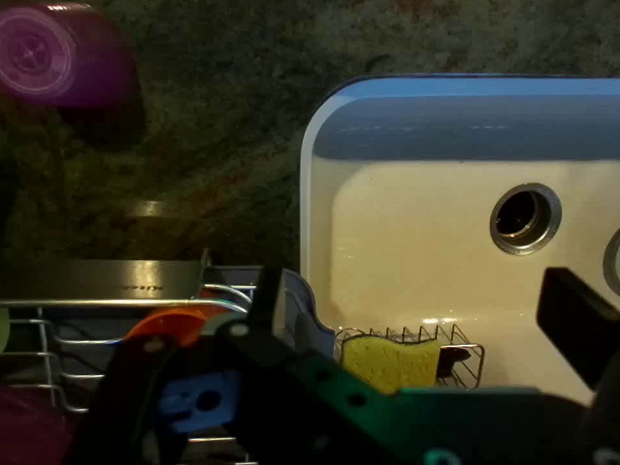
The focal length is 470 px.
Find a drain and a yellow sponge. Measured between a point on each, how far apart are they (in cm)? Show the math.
Drain: pixel (525, 220), depth ≈ 72.2 cm
Yellow sponge: pixel (396, 365), depth ≈ 57.2 cm
Offset in the image plane ≈ 28.4 cm
Depth offset = 72.2 − 57.2 = 15.0 cm
Total distance = √(offset in the image plane² + depth offset²) = √(28.4² + 15.0²) = 32.1 cm
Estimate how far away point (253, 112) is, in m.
0.393
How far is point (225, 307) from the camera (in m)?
0.318
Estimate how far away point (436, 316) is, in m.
0.730
